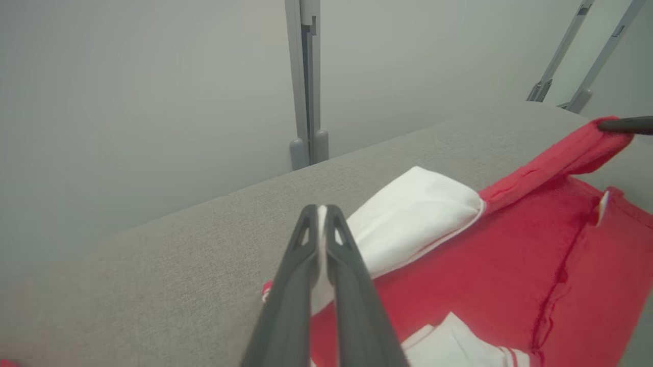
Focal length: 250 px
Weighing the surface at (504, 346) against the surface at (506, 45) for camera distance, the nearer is the surface at (504, 346).
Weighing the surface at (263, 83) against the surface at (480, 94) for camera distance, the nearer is the surface at (263, 83).
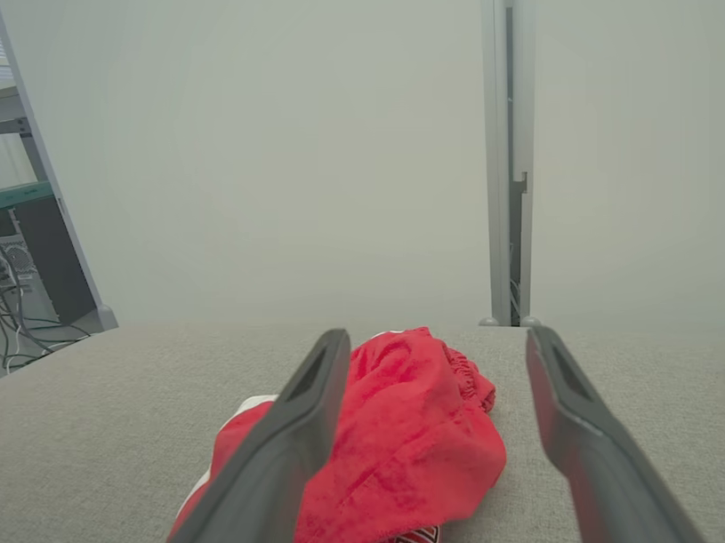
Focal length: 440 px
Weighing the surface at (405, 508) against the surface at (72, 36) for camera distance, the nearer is the surface at (405, 508).
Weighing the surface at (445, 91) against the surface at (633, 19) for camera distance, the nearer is the surface at (633, 19).
